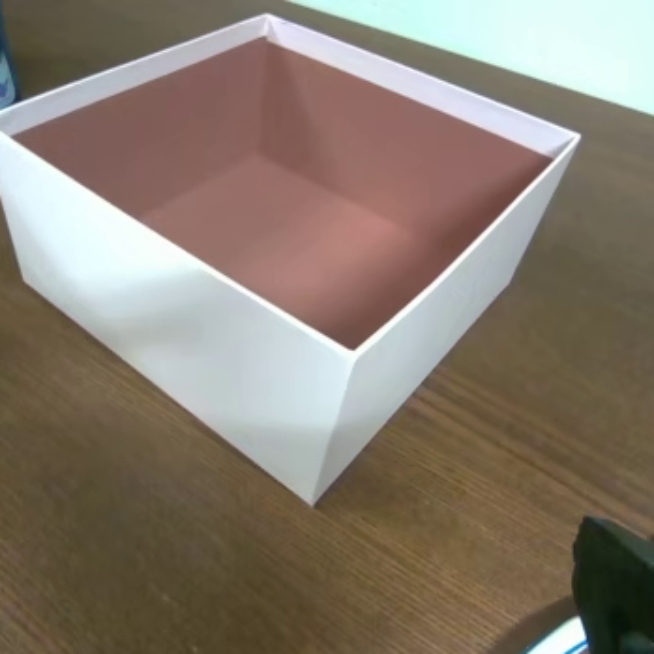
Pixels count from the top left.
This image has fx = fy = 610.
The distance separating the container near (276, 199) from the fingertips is 0.318 m.
